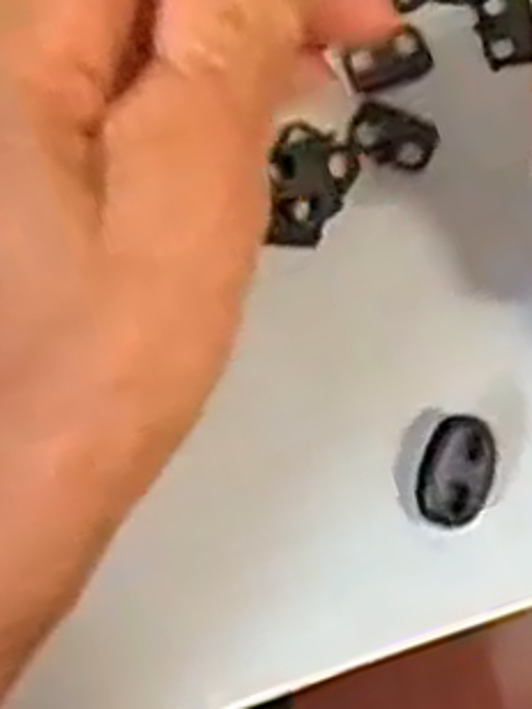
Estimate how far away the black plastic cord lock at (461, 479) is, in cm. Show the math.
Edges: (456, 413), (455, 529)
Actual size: about 2.3 cm
Size in pixels = sqrt((456 - 455)^2 + (529 - 413)^2) = 116 px
Focal length: about 1490 px
Depth = focal length * actual size / size in pixels = 1490 * 2.3 / 116 = 29.5 cm
